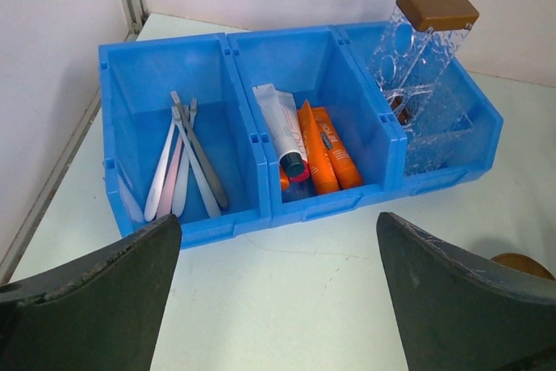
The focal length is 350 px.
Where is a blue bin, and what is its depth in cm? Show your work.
Position in the image: (298, 59)
Edge pixels: (303, 28), (345, 210)
Apparent span = √((345 - 303)² + (210 - 28)²) = 187 px
True span ≈ 25.1 cm
Depth = focal length × true span / apparent span = 350 × 25.1 / 187 = 47.0 cm
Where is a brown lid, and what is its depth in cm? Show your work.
Position in the image: (436, 7)
Edge pixels: (400, 9), (473, 7)
Apparent span = √((473 - 400)² + (9 - 7)²) = 73 px
True span ≈ 8.1 cm
Depth = focal length × true span / apparent span = 350 × 8.1 / 73 = 38.8 cm
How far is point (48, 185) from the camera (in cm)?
46.8
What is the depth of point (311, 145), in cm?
46.8
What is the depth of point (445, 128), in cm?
47.1
